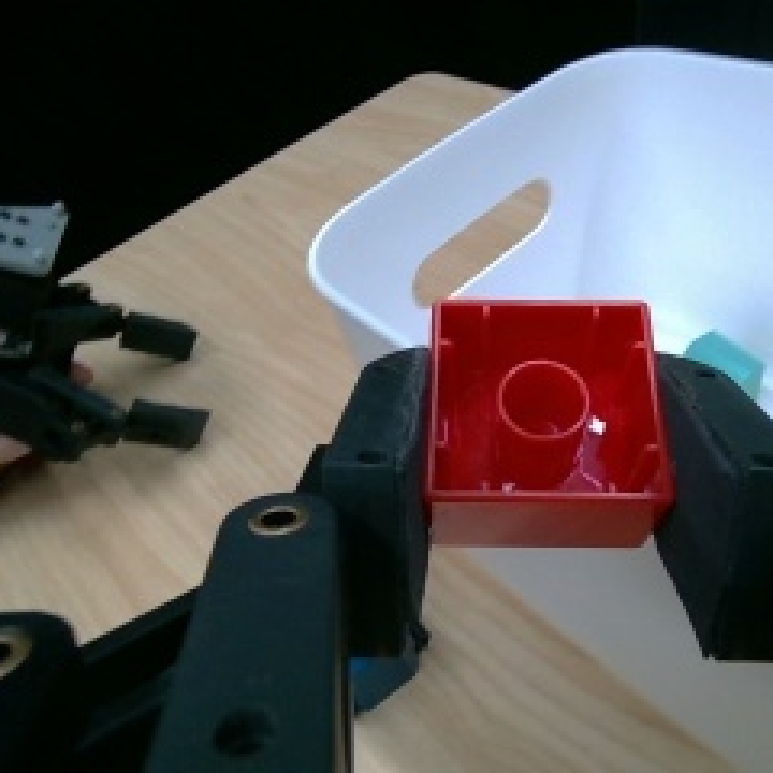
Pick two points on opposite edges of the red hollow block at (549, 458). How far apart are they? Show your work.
Real span ≈ 3.7 cm
Opposite edges: (549, 301), (549, 545)
Span in the image = 545 - 301 = 244 px
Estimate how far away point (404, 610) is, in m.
0.08
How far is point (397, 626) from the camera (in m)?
0.08
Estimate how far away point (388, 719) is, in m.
0.26
